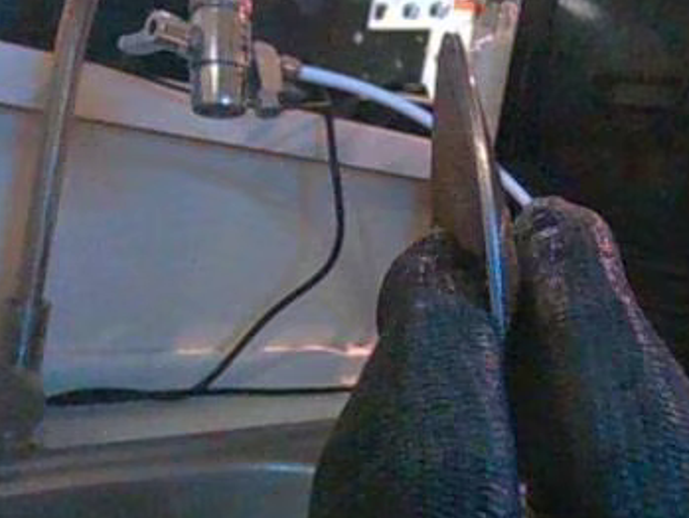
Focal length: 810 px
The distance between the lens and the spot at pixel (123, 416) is 21.4 inches.
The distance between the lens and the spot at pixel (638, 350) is 2.7 inches.
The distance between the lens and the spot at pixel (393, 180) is 26.8 inches.
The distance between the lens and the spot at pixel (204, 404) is 23.2 inches.
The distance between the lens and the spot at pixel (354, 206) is 26.0 inches.
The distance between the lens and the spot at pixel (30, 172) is 19.9 inches.
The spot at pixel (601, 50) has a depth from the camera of 21.7 inches.
